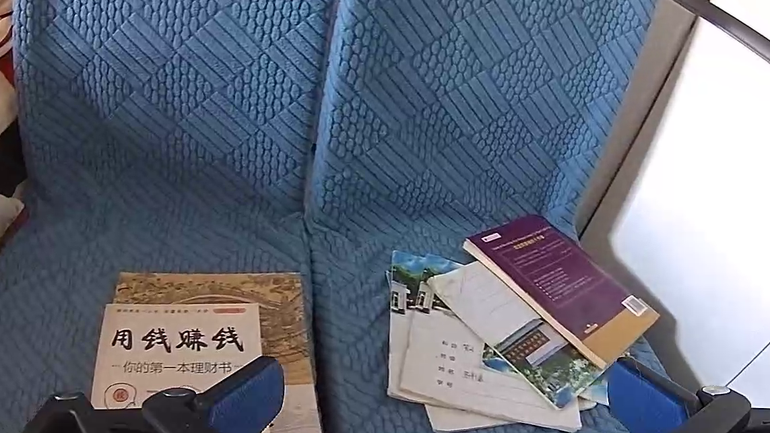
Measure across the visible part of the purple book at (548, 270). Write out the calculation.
Physical span ≈ 21.5 cm
Endpoints: (498, 226), (631, 343)
Span in pixels = sqrt((631 - 498)^2 + (343 - 226)^2) = 177 px
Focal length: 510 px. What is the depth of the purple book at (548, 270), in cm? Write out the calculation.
Distance = focal length * physical span / span in pixels = 510 * 21.5 / 177 = 61.9 cm
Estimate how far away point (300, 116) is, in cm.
49.2
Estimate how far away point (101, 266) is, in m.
0.418
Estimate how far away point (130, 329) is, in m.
0.365
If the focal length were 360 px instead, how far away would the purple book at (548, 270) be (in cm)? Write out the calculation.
Distance = focal length * physical span / span in pixels = 360 * 21.5 / 177 = 43.7 cm
